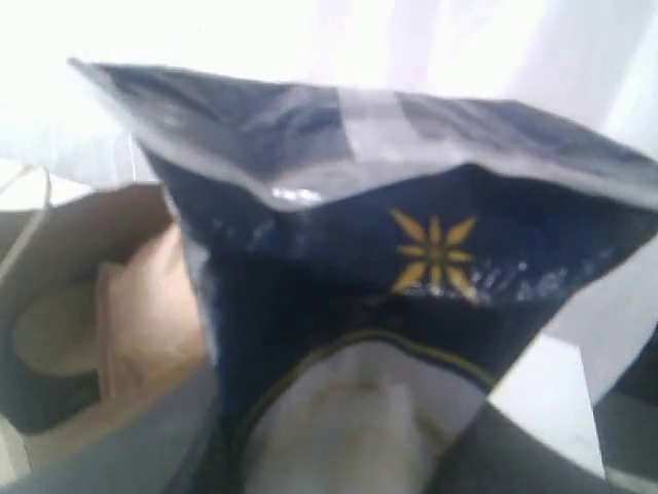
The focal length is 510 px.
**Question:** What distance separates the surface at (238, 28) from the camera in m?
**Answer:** Approximately 0.686 m

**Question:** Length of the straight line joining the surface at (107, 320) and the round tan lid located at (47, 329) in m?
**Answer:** Approximately 0.045 m

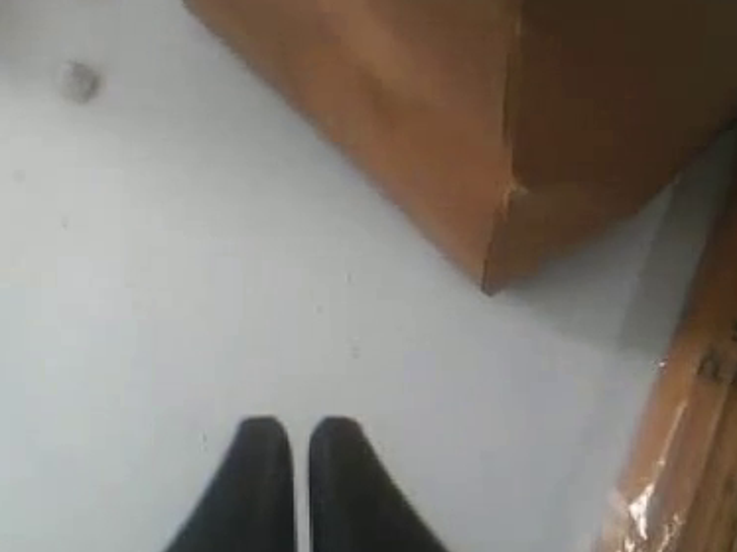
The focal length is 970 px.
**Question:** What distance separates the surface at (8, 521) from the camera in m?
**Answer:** Approximately 0.342 m

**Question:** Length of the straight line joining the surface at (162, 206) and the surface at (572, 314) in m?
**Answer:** Approximately 0.165 m

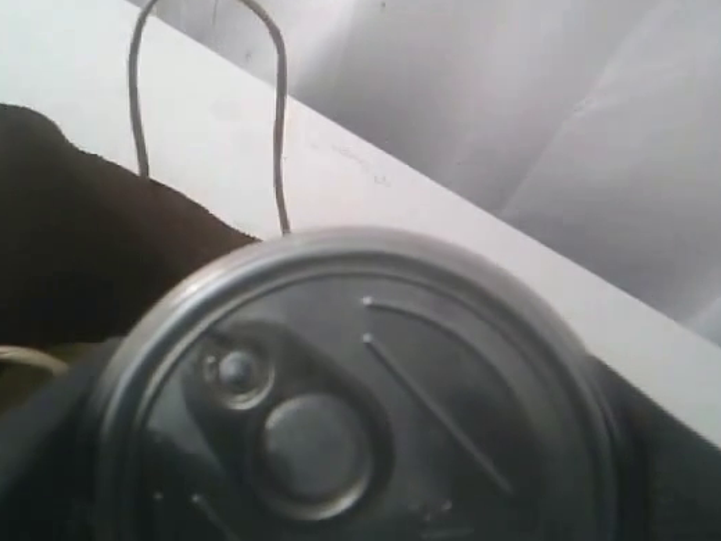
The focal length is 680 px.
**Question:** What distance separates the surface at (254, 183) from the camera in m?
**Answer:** Approximately 0.644 m

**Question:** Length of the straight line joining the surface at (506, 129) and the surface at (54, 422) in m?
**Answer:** Approximately 0.683 m

